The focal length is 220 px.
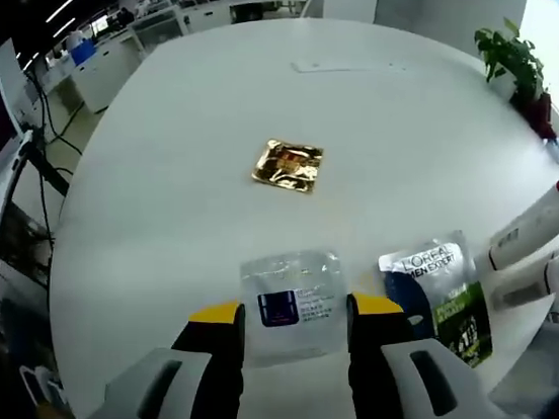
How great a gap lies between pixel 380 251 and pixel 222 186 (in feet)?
0.547

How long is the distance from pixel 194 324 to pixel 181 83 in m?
0.441

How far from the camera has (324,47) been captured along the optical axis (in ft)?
1.359

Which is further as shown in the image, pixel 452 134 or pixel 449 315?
pixel 452 134

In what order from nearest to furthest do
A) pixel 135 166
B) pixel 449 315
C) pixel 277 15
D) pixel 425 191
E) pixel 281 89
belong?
pixel 449 315 → pixel 425 191 → pixel 135 166 → pixel 281 89 → pixel 277 15

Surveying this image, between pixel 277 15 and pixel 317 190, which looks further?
pixel 277 15

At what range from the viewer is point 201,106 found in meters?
0.296

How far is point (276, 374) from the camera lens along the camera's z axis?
13.1 cm

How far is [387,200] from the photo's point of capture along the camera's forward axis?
7.79 inches

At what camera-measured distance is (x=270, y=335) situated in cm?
11.1

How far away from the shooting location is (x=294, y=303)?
11.6cm

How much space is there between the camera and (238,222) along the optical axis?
19.7 centimetres

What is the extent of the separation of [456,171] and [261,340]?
0.296 m

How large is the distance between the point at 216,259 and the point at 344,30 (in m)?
0.791

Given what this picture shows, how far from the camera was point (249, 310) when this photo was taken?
116 mm

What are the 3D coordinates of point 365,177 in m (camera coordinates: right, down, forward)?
(0.090, -0.033, 0.213)

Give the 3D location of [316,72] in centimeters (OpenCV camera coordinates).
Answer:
(6.6, -25.3, 33.4)

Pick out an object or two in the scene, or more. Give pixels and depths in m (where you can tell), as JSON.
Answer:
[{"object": "potted plant", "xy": [513, 58]}, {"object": "flat white panel", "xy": [346, 66], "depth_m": 0.352}, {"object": "gold packet", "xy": [288, 165], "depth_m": 0.225}, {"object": "clear sachet", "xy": [291, 303]}, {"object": "white tube", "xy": [544, 225]}, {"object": "green-and-black sachet", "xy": [437, 290], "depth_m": 0.146}]
